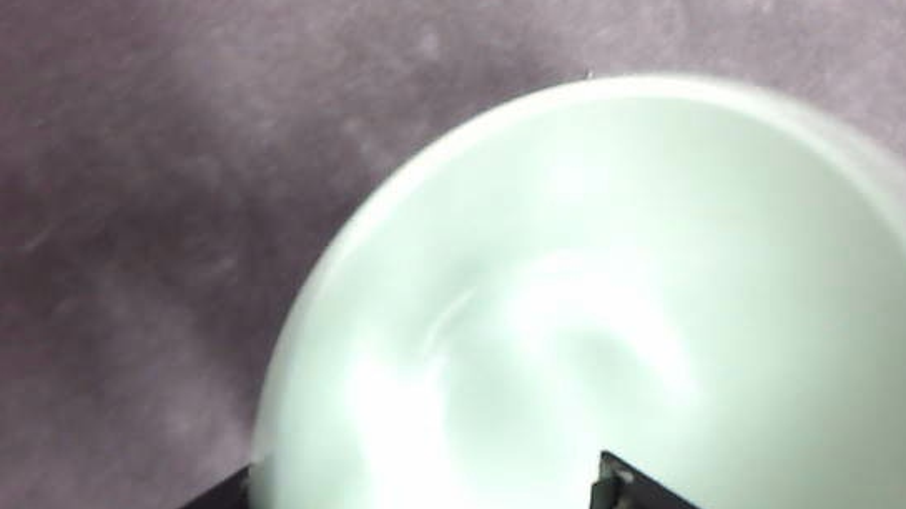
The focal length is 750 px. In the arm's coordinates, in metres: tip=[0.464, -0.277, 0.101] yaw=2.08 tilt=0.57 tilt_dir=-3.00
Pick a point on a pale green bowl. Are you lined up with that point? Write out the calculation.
Pale green bowl: at (680, 275)
Where the gripper would land: (389, 473)
Offset right in the image ≈ 0.075 m
Offset up in the image ≈ 0.050 m
Image right, in the arm's axes = (cos(yaw), sin(yaw)) = (cos(2.08), sin(2.08)) = (-0.487, 0.873)
Image up, in the arm's axes = (-sin(yaw), cos(yaw)) = (-0.873, -0.487)
Move = offset right × image right + offset up × image up = 0.075 × (-0.487, 0.873) + 0.050 × (-0.873, -0.487) = (-0.080, 0.041) m
New position = tip + move = (0.464, -0.277) + (-0.080, 0.041) = (0.384, -0.236) m
Distance to move = √((-0.080)² + 0.041²) = 0.090 m
Lined up (within 0.02 m)? 0.090 ≥ 0.02, so no
